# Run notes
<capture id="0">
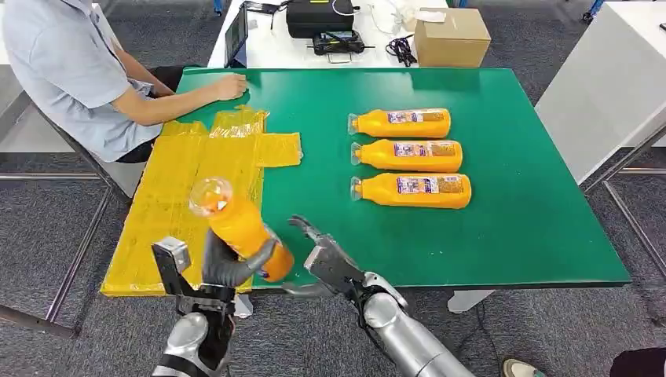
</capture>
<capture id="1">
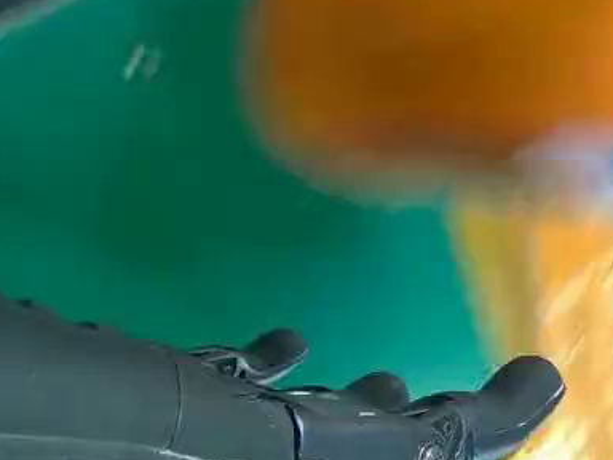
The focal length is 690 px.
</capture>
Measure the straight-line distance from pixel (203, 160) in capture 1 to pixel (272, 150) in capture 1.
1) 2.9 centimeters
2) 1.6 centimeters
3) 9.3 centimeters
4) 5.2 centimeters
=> 1) 2.9 centimeters
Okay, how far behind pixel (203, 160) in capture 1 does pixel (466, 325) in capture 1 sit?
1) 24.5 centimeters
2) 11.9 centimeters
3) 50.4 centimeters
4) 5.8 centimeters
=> 2) 11.9 centimeters
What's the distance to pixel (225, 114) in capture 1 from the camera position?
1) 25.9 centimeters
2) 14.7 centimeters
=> 1) 25.9 centimeters
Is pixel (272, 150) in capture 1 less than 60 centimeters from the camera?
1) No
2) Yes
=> 2) Yes
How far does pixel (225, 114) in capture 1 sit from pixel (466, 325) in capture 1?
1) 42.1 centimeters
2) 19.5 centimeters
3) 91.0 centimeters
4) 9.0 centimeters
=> 2) 19.5 centimeters
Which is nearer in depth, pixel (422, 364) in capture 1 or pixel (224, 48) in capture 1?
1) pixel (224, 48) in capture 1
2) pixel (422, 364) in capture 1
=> 1) pixel (224, 48) in capture 1
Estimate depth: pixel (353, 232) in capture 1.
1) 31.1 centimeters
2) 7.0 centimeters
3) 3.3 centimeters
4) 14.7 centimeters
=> 1) 31.1 centimeters
